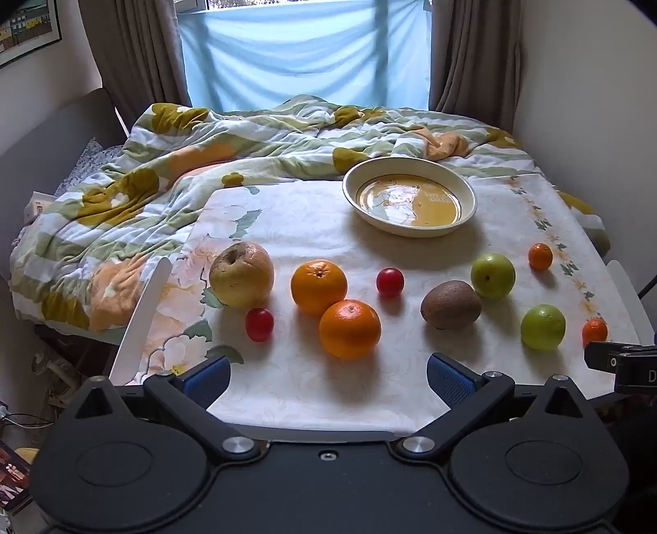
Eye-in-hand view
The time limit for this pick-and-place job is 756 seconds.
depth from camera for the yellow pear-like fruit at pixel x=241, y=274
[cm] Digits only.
29.3
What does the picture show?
A black gripper faces a cloth-covered table with assorted fruit and a shallow dish, with a bed and a window behind it.
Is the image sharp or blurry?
Sharp
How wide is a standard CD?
A standard CD is 12 centimetres across.
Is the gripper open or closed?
The gripper is open.
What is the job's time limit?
756 seconds
